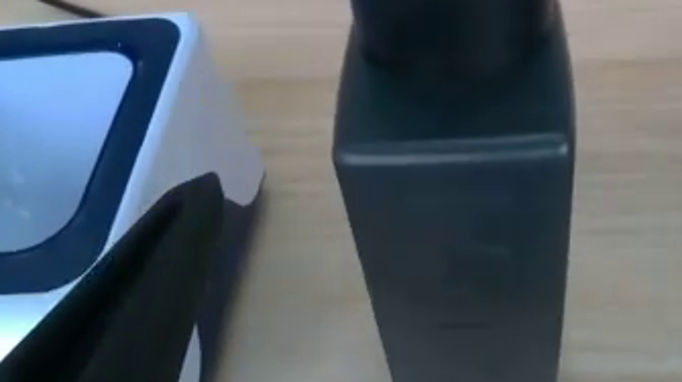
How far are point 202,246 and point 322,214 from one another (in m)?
0.119

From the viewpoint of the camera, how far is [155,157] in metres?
0.170

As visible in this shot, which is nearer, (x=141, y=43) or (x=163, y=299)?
(x=163, y=299)

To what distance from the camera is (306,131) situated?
266mm

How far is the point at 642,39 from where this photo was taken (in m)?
0.266

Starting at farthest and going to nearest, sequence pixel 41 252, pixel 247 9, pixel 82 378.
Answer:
1. pixel 247 9
2. pixel 41 252
3. pixel 82 378

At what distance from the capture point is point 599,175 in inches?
8.65

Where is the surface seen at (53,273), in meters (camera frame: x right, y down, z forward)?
(-0.060, 0.018, 0.150)

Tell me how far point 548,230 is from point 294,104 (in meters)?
0.198

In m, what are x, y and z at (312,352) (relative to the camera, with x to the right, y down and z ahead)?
(-0.008, 0.047, 0.195)

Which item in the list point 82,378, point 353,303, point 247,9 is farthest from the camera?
point 247,9

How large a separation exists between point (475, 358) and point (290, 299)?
0.314 feet

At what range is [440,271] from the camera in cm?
10.4

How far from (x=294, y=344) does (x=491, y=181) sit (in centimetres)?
12.3

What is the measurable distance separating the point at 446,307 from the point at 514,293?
0.012m

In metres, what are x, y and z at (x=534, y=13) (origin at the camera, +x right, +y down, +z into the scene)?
(0.028, -0.025, 0.093)

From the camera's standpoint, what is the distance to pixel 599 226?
205 millimetres

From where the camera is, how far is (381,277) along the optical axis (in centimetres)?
10.8

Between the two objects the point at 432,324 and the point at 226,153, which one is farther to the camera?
the point at 226,153

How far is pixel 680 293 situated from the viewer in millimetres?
182

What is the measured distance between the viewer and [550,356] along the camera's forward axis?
12.0 centimetres

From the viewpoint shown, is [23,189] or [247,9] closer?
[23,189]
